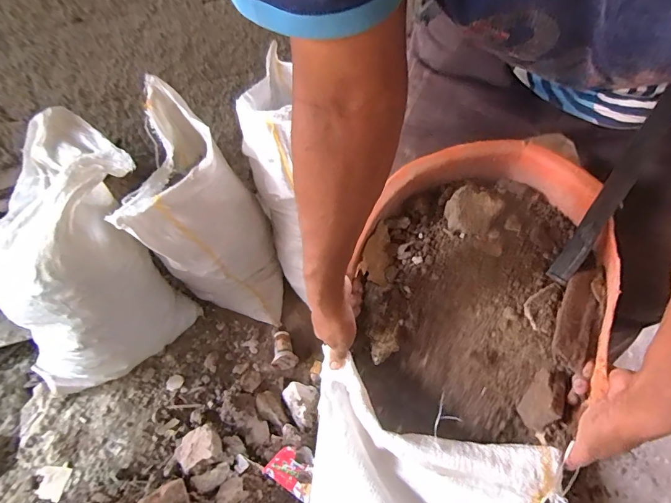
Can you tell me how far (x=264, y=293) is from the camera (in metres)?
1.04

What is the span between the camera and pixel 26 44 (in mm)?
910

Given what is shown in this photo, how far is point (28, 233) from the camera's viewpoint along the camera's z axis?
2.173ft

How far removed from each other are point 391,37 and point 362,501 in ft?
1.84

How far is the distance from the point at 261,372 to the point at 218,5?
0.95 metres

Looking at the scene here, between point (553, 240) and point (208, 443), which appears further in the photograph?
point (208, 443)

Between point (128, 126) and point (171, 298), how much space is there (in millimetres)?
567

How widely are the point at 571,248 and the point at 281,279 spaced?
769mm

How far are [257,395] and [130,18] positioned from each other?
0.96 m

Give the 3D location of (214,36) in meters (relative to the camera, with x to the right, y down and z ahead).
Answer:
(-0.325, -0.574, 1.036)

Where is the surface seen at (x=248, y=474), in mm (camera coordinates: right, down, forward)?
(-176, 453, 786)

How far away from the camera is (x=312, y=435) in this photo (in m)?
0.84

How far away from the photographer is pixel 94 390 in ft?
2.95

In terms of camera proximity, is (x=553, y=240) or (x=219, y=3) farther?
(x=219, y=3)

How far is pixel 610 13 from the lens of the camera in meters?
0.20

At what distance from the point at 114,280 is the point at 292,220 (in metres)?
0.39

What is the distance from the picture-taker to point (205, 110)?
3.837ft

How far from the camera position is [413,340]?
1.778 ft

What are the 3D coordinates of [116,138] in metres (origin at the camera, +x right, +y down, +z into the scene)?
(-0.642, -0.330, 1.136)

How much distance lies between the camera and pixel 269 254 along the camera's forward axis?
1.04 meters

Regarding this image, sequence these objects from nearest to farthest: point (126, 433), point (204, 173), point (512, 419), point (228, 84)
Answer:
point (512, 419)
point (204, 173)
point (126, 433)
point (228, 84)

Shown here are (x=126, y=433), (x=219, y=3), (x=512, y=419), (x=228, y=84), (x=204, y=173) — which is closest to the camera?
(x=512, y=419)

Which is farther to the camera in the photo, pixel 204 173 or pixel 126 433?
pixel 126 433
